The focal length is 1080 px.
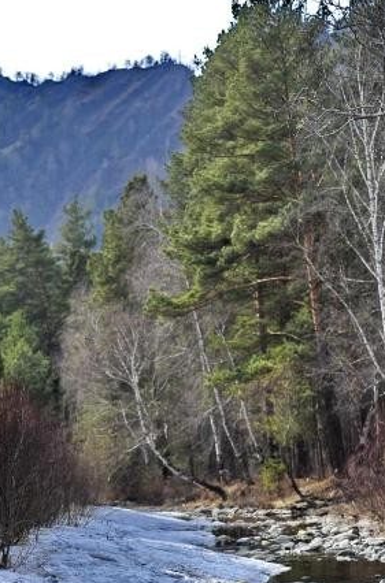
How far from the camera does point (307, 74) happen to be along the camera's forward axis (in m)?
25.4

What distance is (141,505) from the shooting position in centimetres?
3529

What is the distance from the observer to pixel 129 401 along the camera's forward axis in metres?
38.0

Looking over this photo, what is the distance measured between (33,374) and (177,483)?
766 centimetres

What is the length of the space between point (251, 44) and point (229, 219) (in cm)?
481

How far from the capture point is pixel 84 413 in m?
38.7

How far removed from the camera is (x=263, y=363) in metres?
29.2

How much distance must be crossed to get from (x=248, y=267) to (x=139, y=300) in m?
12.5

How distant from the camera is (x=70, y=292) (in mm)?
60108

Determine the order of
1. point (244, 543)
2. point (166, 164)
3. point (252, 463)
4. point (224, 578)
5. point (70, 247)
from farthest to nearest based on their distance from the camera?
point (70, 247) > point (166, 164) > point (252, 463) > point (244, 543) > point (224, 578)

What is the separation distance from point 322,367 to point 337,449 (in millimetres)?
3158

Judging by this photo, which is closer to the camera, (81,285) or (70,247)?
(81,285)

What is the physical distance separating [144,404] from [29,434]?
22808mm

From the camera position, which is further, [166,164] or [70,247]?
[70,247]

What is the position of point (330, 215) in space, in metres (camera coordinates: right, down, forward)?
(3.51, -1.92, 27.46)

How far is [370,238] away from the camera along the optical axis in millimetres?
25510

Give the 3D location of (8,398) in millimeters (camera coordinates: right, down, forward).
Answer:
(-2465, 1445, 14494)

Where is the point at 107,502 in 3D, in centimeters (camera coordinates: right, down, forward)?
(-277, 688, 3478)

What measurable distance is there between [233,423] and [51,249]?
33.0m

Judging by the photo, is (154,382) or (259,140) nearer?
(259,140)

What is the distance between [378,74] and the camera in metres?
20.1

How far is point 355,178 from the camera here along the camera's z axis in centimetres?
2715

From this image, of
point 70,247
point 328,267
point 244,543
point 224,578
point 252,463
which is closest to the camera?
point 224,578
